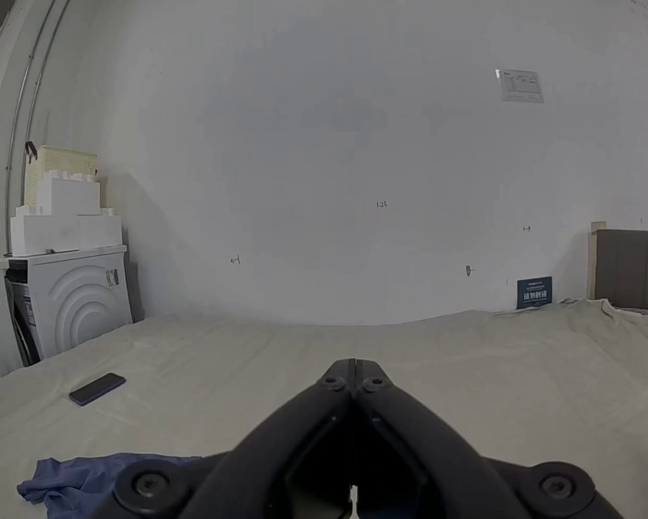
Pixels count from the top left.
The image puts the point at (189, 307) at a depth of 1.376 m.
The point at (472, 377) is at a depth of 0.616 m.
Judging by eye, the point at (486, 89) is 0.999 m from the camera.
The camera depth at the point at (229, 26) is 1.173 m.
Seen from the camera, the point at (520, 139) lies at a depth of 0.999 m.
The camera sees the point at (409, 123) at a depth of 1.086 m.
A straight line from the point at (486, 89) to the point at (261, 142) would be 1.016 m long.
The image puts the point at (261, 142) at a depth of 1.213 m.
